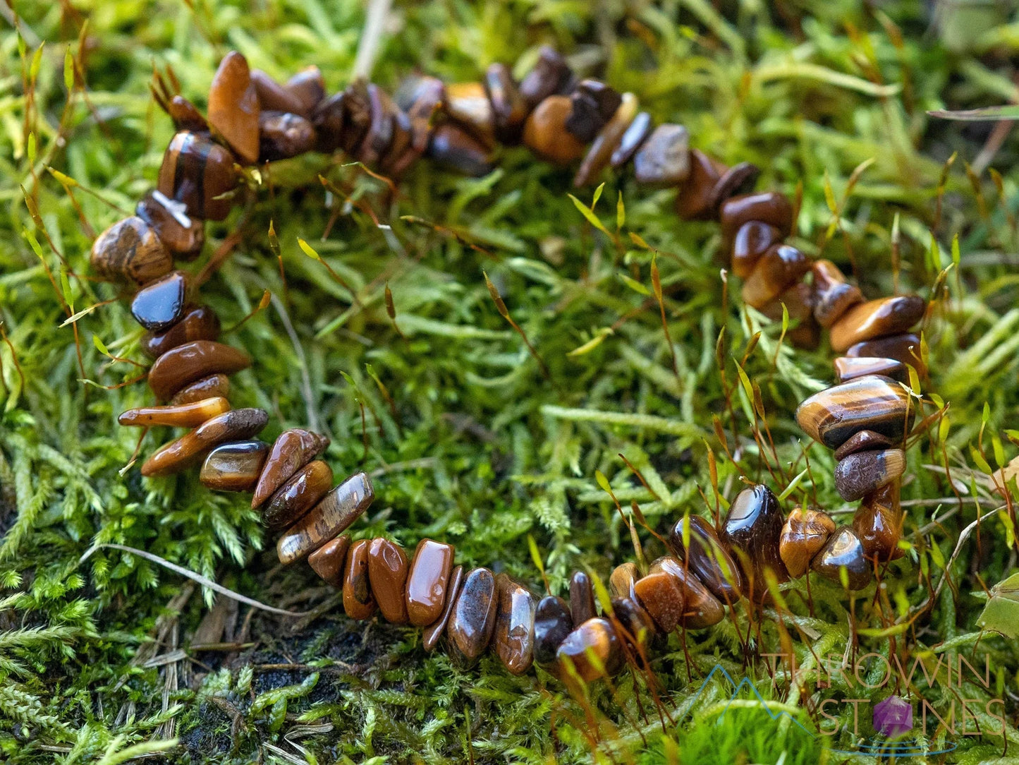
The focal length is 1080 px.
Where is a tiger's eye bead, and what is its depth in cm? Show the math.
Pixel: (205, 441)
Endpoints: (142, 471), (265, 411)
Apparent span = √((265 − 142)² + (471 − 411)²) = 137 px
Physical span ≈ 1.1 cm
Distance from the camera = focal length × physical span ÷ apparent span = 1080 × 1.1 ÷ 137 = 8.7 cm
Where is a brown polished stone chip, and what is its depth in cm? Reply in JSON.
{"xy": [194, 365], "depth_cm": 8.7}
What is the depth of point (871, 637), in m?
0.085
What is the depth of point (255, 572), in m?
0.089
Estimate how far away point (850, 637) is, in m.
0.082
